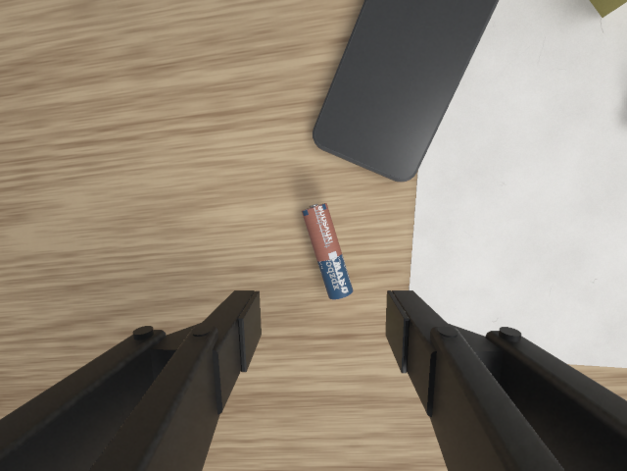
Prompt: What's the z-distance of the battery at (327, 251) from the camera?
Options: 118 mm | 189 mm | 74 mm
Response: 189 mm

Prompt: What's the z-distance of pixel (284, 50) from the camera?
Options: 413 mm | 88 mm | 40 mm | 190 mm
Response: 190 mm

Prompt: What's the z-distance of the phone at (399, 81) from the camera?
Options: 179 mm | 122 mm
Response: 179 mm

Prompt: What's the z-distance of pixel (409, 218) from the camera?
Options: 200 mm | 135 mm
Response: 200 mm

